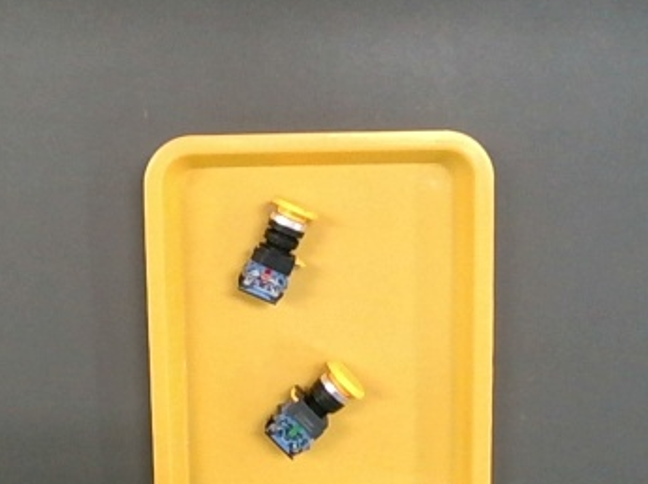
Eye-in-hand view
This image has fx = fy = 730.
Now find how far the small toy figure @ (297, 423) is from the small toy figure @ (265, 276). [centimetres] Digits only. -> 11.8
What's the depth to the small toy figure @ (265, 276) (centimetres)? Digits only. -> 55.6
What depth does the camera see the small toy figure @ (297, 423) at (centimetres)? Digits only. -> 56.8
